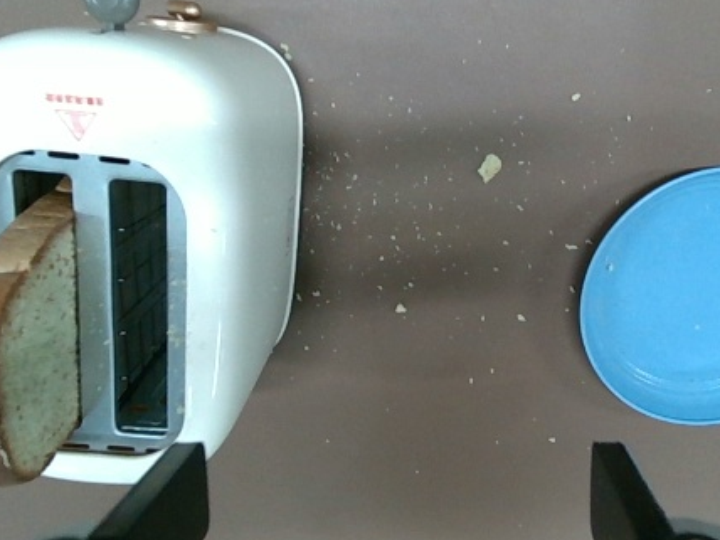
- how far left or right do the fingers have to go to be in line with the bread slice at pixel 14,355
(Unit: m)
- left 0.156 m
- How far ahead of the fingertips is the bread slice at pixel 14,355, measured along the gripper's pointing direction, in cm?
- 8.6 cm
